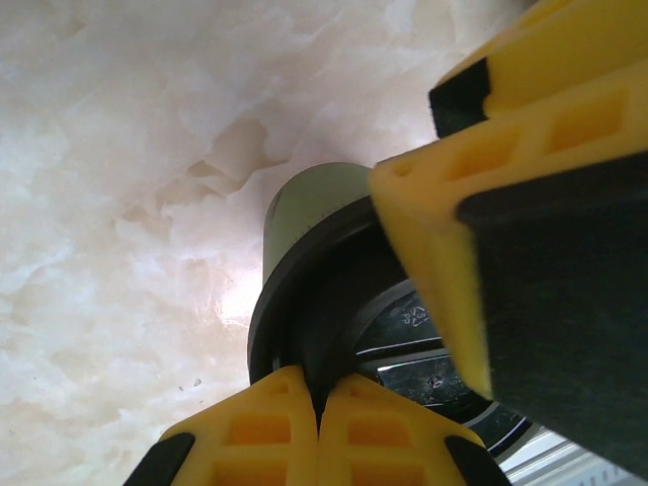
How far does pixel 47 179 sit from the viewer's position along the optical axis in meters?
0.168

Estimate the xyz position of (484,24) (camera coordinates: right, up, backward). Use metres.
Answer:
(0.077, 0.102, -0.181)

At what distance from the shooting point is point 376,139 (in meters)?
0.191

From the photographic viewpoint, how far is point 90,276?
0.616 ft

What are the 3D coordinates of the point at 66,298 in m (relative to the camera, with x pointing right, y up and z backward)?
(-0.120, -0.025, -0.189)

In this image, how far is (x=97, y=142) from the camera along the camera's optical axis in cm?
16.7

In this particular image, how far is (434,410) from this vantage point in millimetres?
103

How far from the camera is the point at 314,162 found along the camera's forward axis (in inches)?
7.45

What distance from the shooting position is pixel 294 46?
0.168 m

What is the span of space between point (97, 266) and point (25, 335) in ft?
0.170

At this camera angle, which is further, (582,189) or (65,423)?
(65,423)

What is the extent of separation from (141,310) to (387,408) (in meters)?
0.162

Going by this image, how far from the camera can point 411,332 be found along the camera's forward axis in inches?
3.52

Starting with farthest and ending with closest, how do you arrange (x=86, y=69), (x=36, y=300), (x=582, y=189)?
(x=36, y=300)
(x=86, y=69)
(x=582, y=189)

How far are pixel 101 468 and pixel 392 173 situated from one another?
0.260 m

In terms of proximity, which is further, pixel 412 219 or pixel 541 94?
pixel 541 94

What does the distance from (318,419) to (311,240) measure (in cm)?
3.7

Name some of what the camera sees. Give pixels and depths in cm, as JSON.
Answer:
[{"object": "black lid", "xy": [314, 304], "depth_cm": 8.8}]
